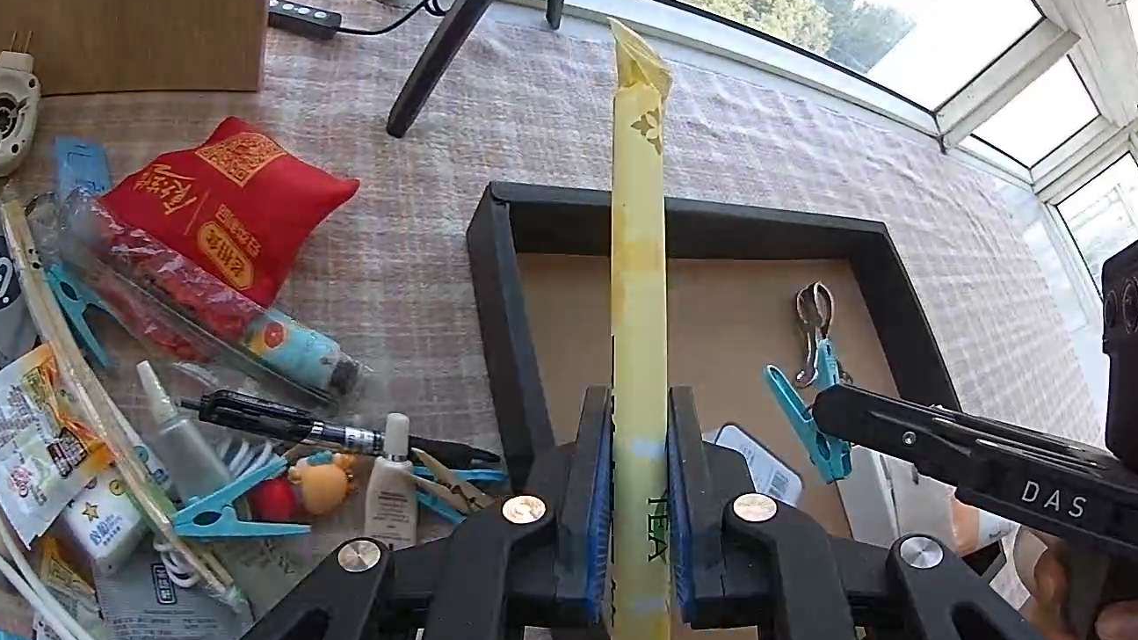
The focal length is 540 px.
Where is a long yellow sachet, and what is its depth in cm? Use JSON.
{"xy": [639, 281], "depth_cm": 11.4}
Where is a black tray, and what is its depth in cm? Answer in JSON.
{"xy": [508, 341], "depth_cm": 22.6}
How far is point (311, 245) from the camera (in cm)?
23.7
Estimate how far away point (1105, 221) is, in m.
1.115
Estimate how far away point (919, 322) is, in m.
0.408
